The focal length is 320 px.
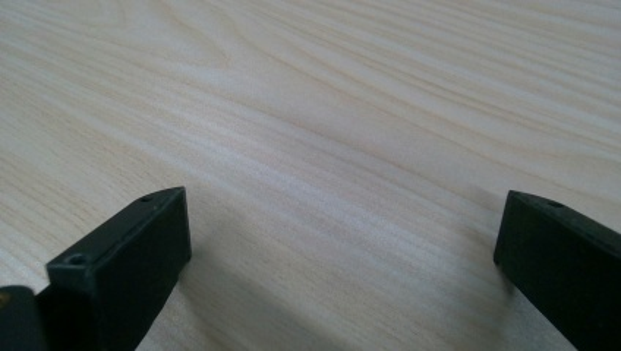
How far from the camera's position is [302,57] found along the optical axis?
0.444 ft

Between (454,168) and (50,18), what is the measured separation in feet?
0.620

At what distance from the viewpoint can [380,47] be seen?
13.8 centimetres

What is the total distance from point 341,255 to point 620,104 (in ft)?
0.409

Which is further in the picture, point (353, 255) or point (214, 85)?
point (214, 85)

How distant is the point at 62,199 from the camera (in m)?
0.105

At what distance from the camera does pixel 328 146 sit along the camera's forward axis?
11.5 centimetres

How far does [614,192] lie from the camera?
10.6 cm

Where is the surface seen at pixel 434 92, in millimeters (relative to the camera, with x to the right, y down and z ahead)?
(49, -33, 127)

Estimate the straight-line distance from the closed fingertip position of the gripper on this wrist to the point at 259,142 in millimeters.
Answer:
33

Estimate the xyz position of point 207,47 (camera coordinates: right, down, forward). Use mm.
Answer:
(-45, -56, 138)

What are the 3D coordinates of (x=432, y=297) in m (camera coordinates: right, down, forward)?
(0.035, 0.035, 0.091)

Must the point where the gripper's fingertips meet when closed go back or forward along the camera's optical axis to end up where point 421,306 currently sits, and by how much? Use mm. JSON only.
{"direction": "back", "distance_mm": 22}

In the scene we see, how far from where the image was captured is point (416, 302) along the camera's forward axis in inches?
3.58

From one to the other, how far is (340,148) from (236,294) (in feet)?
0.195

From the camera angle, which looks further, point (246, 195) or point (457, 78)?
point (457, 78)

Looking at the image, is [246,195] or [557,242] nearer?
[557,242]

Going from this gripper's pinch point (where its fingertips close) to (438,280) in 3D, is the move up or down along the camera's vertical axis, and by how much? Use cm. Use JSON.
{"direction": "down", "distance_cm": 2.4}

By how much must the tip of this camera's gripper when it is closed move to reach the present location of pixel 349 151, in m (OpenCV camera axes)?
(0.005, -0.015, 0.002)

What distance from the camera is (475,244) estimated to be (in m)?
0.098

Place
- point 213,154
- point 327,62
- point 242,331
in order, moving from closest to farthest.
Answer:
1. point 242,331
2. point 213,154
3. point 327,62

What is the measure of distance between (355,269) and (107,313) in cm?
6.4

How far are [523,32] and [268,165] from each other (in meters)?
0.130

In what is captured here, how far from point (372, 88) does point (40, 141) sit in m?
0.127

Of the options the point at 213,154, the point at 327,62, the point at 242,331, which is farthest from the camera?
the point at 327,62

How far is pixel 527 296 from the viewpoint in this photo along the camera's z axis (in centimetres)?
7.4

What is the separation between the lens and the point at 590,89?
12.7 cm
